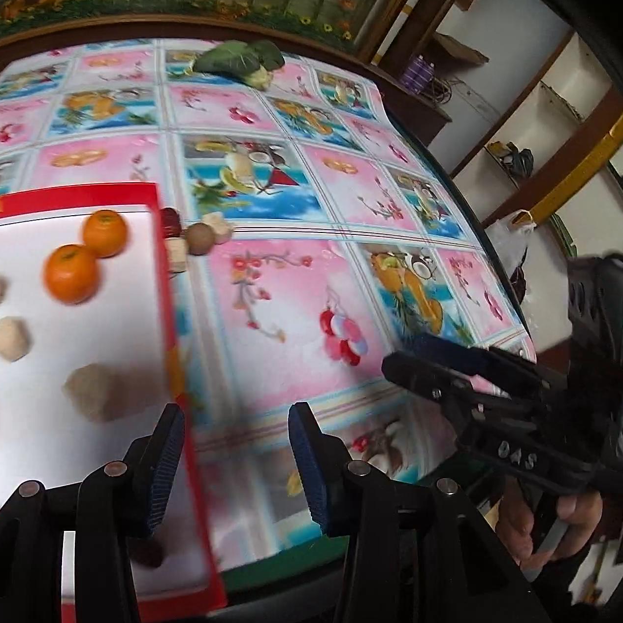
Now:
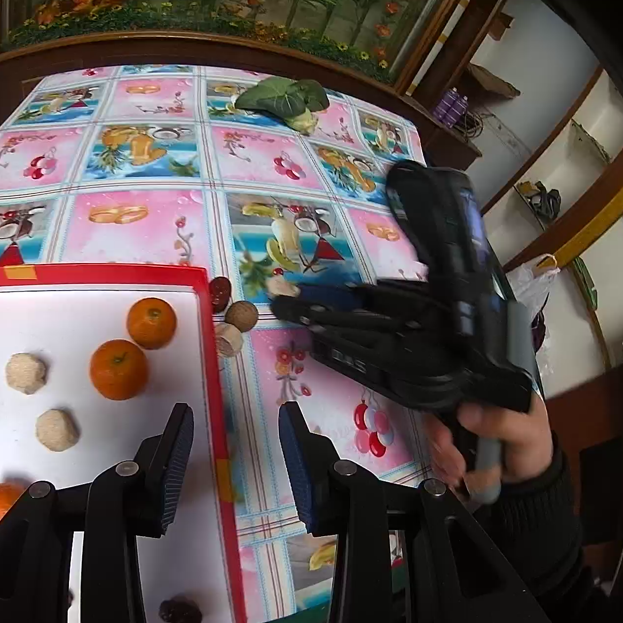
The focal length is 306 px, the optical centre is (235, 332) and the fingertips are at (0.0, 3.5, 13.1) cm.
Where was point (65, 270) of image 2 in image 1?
[27, 197]
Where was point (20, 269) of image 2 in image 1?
out of view
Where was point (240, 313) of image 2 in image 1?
[194, 232]
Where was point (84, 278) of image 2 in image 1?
[45, 203]
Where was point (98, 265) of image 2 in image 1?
[58, 188]
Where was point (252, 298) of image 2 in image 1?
[206, 215]
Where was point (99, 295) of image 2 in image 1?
[57, 221]
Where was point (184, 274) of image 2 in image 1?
[136, 188]
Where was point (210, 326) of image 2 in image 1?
[160, 230]
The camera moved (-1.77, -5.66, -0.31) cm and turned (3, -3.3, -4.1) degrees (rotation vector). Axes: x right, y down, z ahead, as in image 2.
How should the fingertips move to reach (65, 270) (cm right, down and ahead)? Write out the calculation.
Match in image 1: (27, 197)
Lens distortion: too large to triangulate
Estimated depth ≈ 18.7 cm
Right of the camera ≈ -11.9 cm
Down from the camera ≈ -4.3 cm
Offset = (right, down, depth) - fingertips = (-11.9, -4.3, 18.7) - (0.0, 3.5, 13.1) = (-11.9, -7.8, 5.6) cm
Would closing now pinch that exact spot? no
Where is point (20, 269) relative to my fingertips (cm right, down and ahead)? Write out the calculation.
Match in image 1: out of view, so can't triangulate
Estimated depth ≈ 17.5 cm
Right of the camera ≈ -15.3 cm
Down from the camera ≈ -4.5 cm
Offset = (right, down, depth) - fingertips = (-15.3, -4.5, 17.5) - (0.0, 3.5, 13.1) = (-15.3, -8.0, 4.4) cm
Would closing now pinch that exact spot? no
